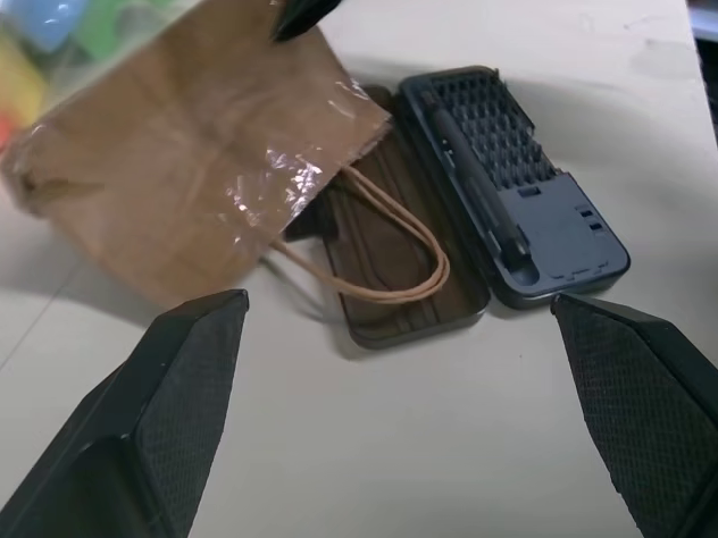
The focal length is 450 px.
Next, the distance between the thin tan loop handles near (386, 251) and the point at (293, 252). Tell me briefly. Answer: I get 5.4 centimetres.
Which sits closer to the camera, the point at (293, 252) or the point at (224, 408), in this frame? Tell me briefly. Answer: Closer: the point at (224, 408)
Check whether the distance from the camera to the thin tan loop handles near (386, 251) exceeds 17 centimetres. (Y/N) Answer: Y
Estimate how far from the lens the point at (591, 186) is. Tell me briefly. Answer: 29.1 centimetres.
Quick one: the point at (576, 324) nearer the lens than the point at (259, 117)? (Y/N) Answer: Y
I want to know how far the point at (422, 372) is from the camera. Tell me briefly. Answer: The depth is 22.2 centimetres.
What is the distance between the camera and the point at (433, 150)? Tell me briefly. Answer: Approximately 29.0 centimetres.
